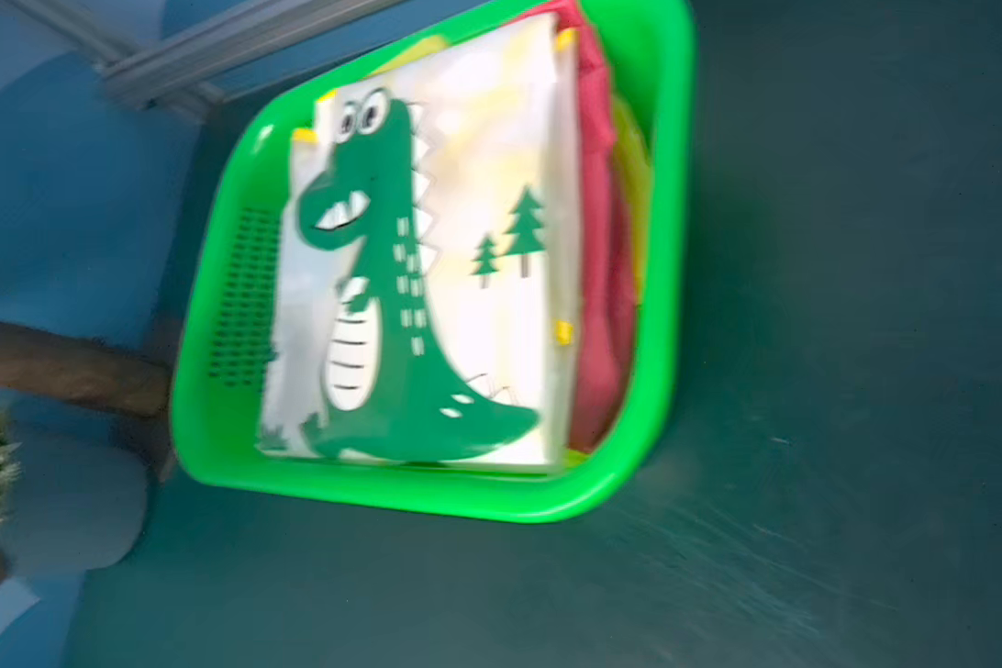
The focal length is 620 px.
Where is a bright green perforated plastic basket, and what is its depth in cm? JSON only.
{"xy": [635, 5], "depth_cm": 31.1}
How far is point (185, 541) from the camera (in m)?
0.580
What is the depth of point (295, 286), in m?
0.385
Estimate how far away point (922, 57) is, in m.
0.318
